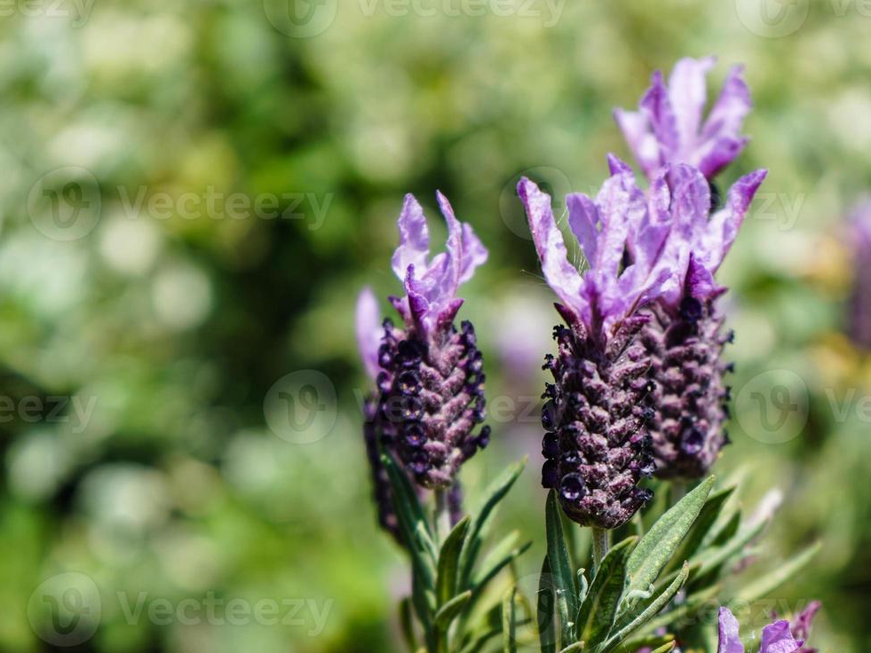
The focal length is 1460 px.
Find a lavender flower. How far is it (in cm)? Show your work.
Location: (595, 353)
Endpoints: (603, 184), (603, 528)
Span in pixels = 528 - 184 = 344 px
Physical span ≈ 4.1 cm
Distance from the camera = focal length * physical span / span in pixels = 1460 * 4.1 / 344 = 17.4 cm
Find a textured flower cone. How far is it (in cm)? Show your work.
Location: (597, 425)
Endpoints: (577, 318), (597, 527)
Span in pixels = sqrt((597 - 577)^2 + (527 - 318)^2) = 210 px
Physical span ≈ 2.5 cm
Distance from the camera = focal length * physical span / span in pixels = 1460 * 2.5 / 210 = 17.4 cm
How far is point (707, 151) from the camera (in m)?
0.199
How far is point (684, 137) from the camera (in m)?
0.199
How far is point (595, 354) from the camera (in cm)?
17.5
